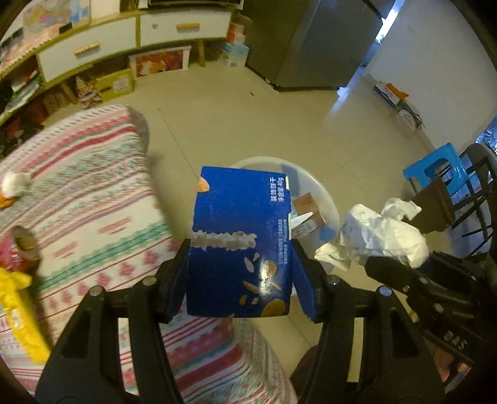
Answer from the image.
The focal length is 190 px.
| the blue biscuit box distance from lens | 10 cm |
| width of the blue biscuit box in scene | 5 cm |
